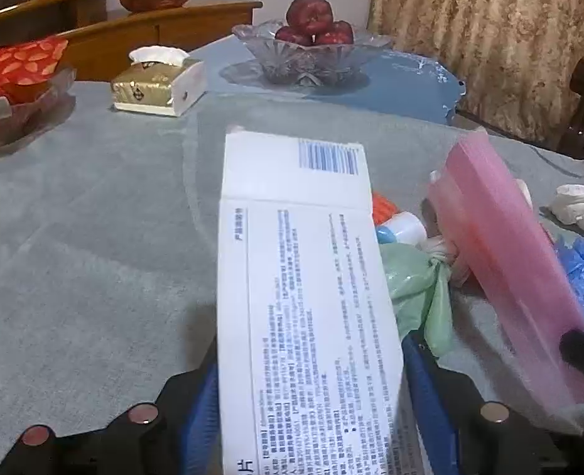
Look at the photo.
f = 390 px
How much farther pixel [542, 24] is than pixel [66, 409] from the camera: 50.8 in.
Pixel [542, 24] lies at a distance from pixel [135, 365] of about 87.1 in.
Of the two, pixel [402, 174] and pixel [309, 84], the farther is pixel [309, 84].
